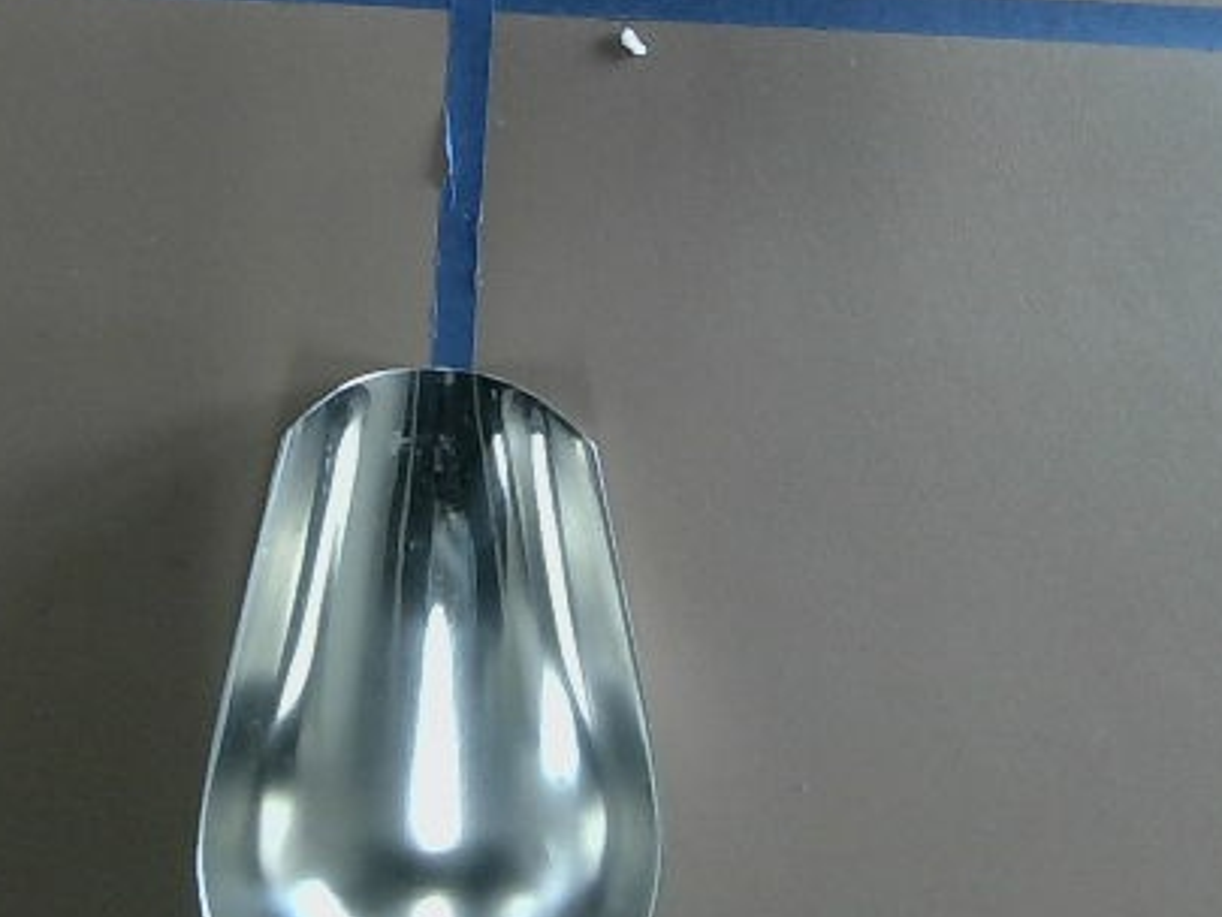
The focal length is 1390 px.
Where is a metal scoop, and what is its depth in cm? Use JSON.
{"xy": [511, 749], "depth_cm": 30.4}
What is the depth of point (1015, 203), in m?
0.329
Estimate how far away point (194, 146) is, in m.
0.325
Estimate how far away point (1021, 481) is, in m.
0.330
